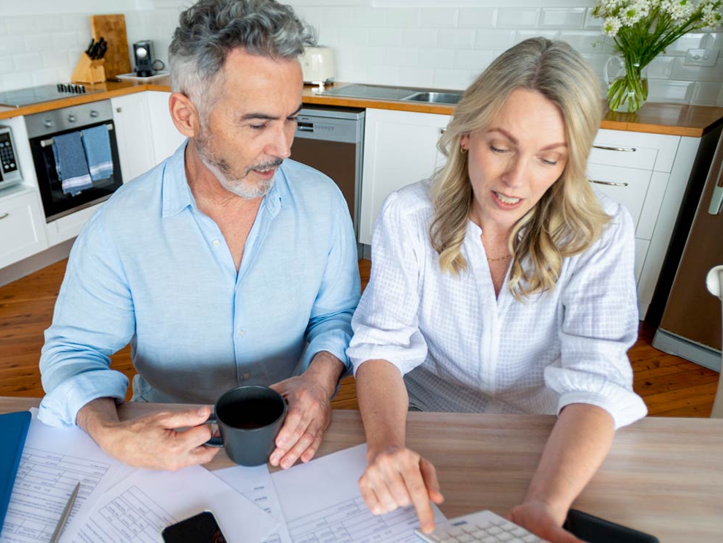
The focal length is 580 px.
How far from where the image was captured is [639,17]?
8.00ft

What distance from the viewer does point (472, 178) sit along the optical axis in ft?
3.63

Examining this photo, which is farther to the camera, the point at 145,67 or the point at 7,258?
the point at 145,67

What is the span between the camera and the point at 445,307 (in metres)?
1.19

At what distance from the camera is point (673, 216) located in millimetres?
2558

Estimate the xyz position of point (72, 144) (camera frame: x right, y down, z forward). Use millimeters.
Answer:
(-1592, -702, 3035)

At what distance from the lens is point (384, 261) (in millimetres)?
1147

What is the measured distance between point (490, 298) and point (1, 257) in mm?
2701

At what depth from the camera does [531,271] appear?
1.12m

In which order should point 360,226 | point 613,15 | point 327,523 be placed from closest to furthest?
point 327,523
point 613,15
point 360,226

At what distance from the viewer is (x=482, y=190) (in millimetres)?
1086

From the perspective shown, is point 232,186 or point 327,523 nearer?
point 327,523

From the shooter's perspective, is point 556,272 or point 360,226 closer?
point 556,272

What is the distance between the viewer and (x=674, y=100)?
117 inches

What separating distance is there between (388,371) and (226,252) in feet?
1.25

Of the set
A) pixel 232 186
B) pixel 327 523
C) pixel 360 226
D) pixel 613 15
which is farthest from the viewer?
pixel 360 226

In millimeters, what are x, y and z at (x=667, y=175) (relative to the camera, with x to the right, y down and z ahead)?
(1205, -384, 2510)

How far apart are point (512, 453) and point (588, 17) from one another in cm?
270

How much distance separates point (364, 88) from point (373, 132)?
554 mm

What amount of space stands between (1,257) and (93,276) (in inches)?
89.2

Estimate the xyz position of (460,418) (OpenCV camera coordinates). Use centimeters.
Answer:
(15, 22, 92)

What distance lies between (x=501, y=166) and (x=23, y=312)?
8.40ft

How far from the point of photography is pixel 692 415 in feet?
7.37
